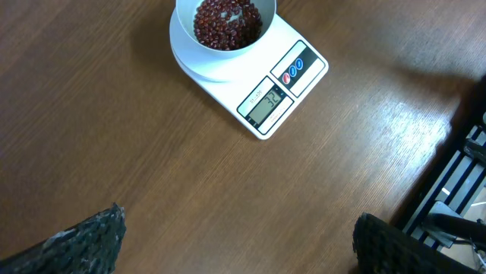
Prompt: Compared with the jaws, is the scale at (288, 76) on the left or the right?
Response: Right.

Prompt: How much further along its pointing direction must the tool tip go to reach the level of the scale at (288, 76) (inches)?
Response: 11.4 inches.

